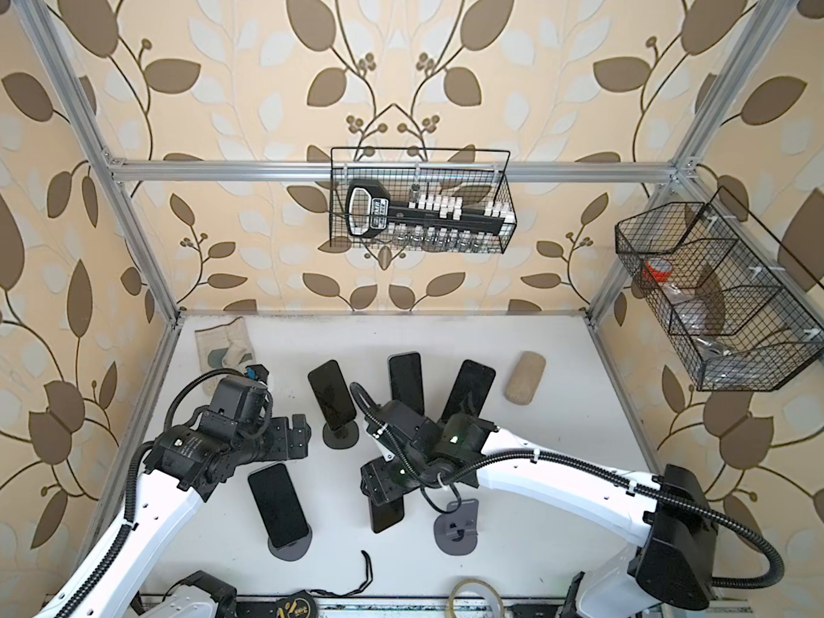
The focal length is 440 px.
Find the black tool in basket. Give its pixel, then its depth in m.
(369, 211), 0.856 m
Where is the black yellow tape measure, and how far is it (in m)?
(299, 613), 0.744 m
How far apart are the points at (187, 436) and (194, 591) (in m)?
0.289
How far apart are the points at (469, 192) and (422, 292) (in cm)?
31.9
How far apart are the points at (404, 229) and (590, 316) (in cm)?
67.8
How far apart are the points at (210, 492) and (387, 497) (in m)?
0.277
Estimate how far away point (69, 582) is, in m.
0.420
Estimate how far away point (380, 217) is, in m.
0.865
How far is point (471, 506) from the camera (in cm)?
78.4
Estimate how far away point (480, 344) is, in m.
1.190
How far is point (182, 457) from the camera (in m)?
0.495
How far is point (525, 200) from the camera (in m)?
0.997
